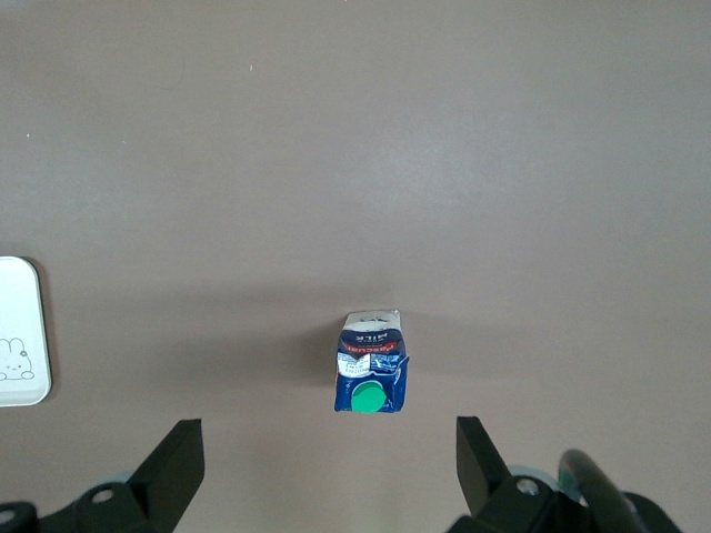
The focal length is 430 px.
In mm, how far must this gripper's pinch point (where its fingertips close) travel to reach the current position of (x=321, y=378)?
476

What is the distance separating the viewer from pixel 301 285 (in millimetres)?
612

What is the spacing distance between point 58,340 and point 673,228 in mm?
897

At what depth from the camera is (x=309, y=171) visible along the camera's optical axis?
594 millimetres

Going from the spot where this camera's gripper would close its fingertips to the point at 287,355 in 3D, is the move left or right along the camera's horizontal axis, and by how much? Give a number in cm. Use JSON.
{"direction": "left", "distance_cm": 9.2}

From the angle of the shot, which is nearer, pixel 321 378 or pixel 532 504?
pixel 532 504

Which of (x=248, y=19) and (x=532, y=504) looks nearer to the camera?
(x=532, y=504)

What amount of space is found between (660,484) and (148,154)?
88.8 cm

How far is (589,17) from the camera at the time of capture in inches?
22.18

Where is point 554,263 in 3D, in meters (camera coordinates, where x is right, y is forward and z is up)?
(0.277, 0.602, 0.006)

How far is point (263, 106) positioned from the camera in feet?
1.917

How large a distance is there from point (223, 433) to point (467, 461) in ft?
1.896

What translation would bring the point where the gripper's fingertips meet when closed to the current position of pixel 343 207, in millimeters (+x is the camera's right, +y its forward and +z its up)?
(-9, 435, 145)

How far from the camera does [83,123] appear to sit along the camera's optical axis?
0.591m

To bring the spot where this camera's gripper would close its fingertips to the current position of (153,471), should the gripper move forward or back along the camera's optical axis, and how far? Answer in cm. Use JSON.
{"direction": "back", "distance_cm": 4.8}

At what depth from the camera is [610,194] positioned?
0.590 metres

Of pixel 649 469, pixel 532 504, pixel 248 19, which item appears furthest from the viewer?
pixel 649 469

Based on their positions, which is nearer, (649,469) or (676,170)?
(676,170)

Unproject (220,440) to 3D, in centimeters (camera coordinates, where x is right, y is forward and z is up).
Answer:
(-20.6, 64.1, -25.8)

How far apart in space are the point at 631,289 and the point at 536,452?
275 mm

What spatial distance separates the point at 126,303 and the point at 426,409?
18.22 inches

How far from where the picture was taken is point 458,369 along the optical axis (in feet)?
2.041

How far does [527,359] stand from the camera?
61.9 cm

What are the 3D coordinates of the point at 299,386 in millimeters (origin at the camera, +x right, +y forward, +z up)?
(-86, 629, -174)

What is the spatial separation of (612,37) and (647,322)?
395mm

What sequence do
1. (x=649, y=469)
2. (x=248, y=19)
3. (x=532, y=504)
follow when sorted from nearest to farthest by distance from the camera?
(x=532, y=504), (x=248, y=19), (x=649, y=469)

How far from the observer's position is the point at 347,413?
0.632 metres
